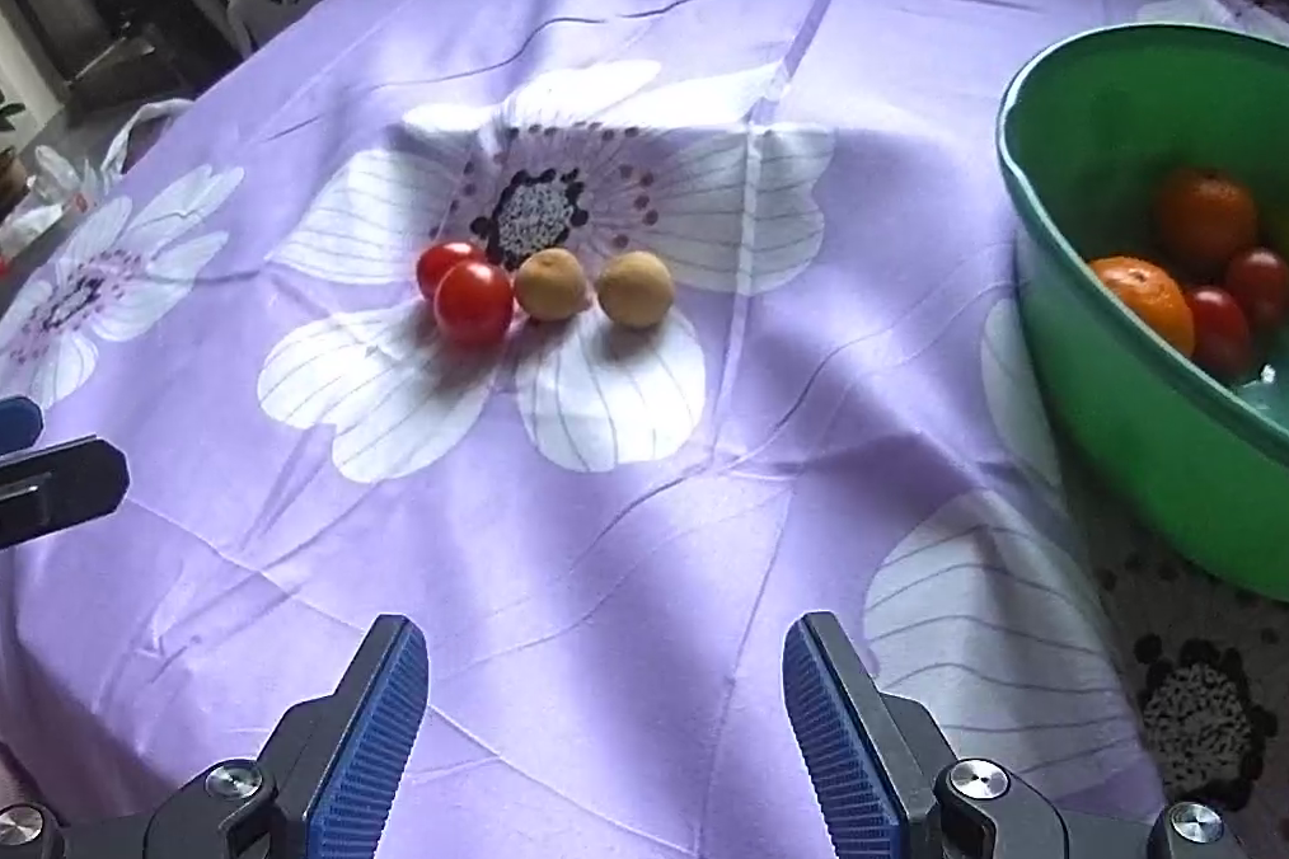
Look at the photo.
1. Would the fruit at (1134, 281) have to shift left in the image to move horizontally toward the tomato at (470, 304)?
yes
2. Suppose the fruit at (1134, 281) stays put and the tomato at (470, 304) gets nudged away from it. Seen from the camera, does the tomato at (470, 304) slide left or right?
left
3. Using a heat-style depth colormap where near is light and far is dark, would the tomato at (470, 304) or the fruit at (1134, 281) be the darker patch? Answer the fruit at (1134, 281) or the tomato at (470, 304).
the tomato
